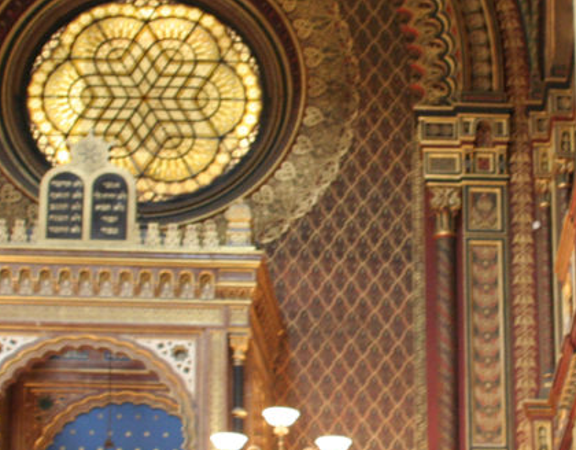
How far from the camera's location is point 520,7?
17.4m

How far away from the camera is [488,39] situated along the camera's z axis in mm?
17422

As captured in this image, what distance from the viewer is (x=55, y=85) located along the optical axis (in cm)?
1803

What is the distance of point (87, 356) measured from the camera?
16.2 metres

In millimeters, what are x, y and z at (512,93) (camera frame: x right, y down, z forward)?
(1935, -1131, 17386)

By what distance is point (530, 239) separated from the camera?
17001 mm

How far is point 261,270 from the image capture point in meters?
15.3

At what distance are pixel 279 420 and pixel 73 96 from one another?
6391 mm

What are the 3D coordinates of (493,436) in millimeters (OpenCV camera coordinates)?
(1681, 1739, 16549)

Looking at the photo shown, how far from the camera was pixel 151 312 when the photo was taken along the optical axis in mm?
15206

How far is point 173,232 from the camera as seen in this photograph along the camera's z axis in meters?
15.4

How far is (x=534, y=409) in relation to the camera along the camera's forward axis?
1576cm

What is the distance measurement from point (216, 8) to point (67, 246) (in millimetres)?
3604

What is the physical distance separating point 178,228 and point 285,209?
1031 millimetres

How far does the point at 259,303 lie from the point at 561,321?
2.36m

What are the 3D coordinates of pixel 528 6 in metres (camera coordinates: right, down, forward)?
(2.07, -1.89, 17.34)

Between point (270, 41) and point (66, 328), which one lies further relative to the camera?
point (270, 41)

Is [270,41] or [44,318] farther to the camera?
[270,41]

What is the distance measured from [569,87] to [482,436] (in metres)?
3.04

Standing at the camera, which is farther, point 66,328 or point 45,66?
point 45,66

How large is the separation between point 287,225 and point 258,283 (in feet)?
6.64
